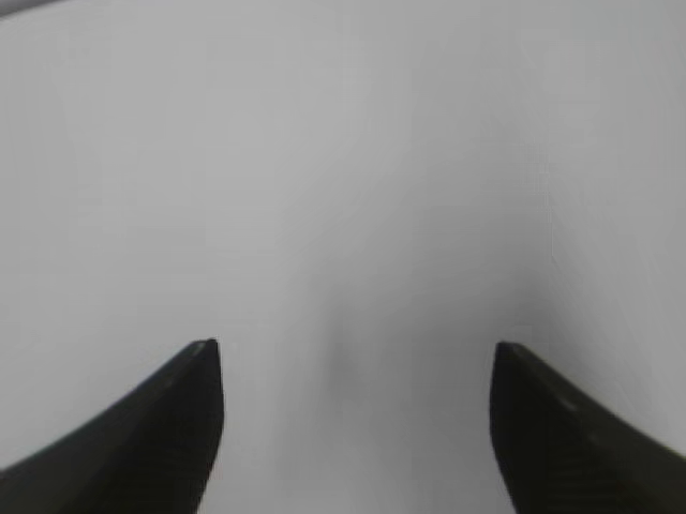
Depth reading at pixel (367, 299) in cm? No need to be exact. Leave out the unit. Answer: 21
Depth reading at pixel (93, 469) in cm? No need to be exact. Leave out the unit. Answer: 7
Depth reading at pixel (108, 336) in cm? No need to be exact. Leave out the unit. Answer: 24
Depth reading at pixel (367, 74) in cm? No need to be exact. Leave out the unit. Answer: 25
